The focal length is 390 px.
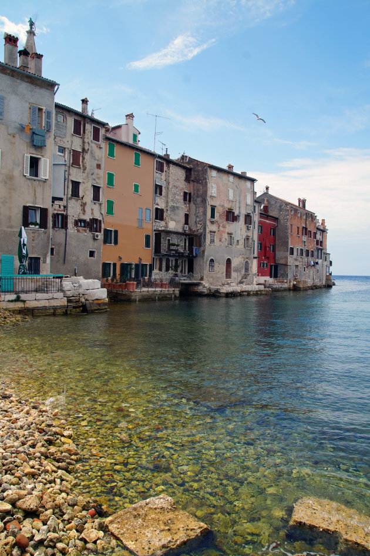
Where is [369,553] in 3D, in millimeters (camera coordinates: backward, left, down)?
(-3844, -1828, 2737)

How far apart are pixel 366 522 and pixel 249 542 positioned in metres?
1.37

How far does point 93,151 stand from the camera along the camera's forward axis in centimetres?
3131

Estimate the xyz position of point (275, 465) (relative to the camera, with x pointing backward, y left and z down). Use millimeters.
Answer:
(-5555, -1302, 2683)

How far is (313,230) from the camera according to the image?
74062 mm

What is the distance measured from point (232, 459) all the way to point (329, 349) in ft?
33.8

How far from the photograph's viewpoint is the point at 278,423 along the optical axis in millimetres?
7086

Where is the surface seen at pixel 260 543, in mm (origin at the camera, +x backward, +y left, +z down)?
(-4012, -782, 2753)

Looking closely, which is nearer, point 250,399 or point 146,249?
point 250,399

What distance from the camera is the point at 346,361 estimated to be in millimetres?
12961

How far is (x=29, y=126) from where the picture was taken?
24453mm

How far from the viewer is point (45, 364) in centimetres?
1041

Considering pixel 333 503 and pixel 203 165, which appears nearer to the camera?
pixel 333 503

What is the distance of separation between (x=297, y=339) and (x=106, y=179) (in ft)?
73.6

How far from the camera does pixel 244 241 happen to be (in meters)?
51.6

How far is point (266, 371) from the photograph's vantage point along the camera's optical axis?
1095 centimetres

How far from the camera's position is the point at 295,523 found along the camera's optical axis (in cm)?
426

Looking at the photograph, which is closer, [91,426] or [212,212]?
[91,426]

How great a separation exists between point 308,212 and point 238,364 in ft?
212

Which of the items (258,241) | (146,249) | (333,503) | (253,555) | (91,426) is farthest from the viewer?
(258,241)

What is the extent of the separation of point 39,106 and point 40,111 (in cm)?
33

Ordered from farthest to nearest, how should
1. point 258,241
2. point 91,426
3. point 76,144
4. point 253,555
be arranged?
point 258,241 > point 76,144 > point 91,426 > point 253,555

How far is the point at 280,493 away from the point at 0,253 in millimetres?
22158
